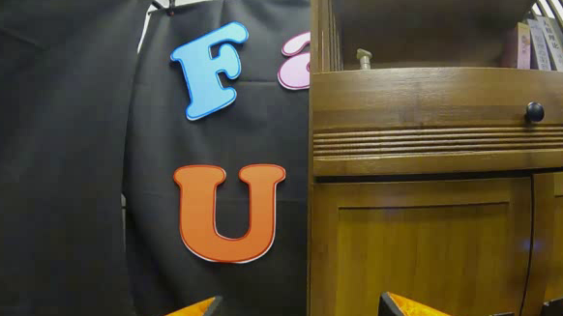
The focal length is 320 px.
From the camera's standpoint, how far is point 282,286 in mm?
722

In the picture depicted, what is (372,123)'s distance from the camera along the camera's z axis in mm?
333

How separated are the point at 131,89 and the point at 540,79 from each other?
34.73 inches

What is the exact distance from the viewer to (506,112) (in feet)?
0.953

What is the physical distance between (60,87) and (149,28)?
1.414 ft

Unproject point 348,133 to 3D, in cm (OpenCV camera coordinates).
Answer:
(7.4, -3.1, 33.6)

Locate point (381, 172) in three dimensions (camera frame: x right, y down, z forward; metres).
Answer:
(0.107, 0.018, 0.317)

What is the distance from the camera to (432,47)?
0.755 m

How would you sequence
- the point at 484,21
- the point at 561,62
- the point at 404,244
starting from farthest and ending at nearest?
the point at 484,21
the point at 561,62
the point at 404,244

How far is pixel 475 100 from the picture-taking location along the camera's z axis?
1.001 feet

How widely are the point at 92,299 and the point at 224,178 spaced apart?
0.502 metres

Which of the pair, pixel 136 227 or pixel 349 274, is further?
pixel 136 227

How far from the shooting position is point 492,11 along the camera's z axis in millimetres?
594

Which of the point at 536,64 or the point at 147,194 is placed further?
the point at 147,194

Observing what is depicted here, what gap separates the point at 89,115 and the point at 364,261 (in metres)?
0.691

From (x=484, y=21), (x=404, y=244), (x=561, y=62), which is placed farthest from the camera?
(x=484, y=21)

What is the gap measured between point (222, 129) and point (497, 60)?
2.606 ft

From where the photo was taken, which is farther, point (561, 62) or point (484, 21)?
point (484, 21)

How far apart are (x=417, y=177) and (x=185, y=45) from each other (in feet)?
2.737

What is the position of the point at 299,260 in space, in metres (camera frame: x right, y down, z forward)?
(0.041, 0.290, 0.731)

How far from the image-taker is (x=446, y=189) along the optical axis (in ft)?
0.984

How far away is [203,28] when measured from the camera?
0.903 meters

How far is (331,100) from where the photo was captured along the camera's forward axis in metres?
0.353
